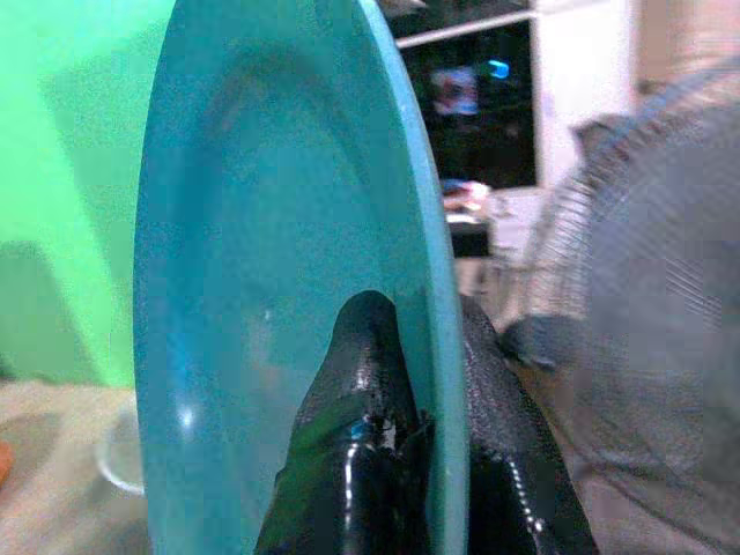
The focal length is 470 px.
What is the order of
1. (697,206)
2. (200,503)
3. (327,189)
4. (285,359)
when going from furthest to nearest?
1. (697,206)
2. (200,503)
3. (285,359)
4. (327,189)

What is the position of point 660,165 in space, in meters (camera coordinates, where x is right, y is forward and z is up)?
(0.255, 0.409, 0.093)

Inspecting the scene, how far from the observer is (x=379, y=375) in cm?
6.9

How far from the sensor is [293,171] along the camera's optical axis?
129 mm

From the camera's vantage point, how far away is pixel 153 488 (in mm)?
195

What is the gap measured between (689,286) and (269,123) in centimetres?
40.9

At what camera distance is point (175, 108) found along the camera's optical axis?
16.1cm

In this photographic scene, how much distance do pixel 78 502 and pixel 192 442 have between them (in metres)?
0.238

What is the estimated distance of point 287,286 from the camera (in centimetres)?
14.0

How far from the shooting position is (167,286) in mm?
208

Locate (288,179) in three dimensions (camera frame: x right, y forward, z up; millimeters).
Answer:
(-23, 132, 26)

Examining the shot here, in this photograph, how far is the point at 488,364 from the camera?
0.068m

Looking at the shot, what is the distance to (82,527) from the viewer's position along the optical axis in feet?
1.092

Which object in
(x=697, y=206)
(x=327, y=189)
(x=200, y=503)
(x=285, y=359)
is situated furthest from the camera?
(x=697, y=206)

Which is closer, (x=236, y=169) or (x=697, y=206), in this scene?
(x=236, y=169)

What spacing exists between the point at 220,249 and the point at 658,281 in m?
0.394

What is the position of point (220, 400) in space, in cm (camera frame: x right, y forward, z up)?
(-6.4, 19.9, -5.5)

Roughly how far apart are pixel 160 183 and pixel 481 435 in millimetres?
170

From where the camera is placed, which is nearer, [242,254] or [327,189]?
[327,189]

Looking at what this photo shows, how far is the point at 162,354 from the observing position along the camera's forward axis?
211 mm

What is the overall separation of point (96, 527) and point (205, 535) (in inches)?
8.32

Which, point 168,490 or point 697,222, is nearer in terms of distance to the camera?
point 168,490

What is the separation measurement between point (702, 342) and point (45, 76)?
62.0 centimetres
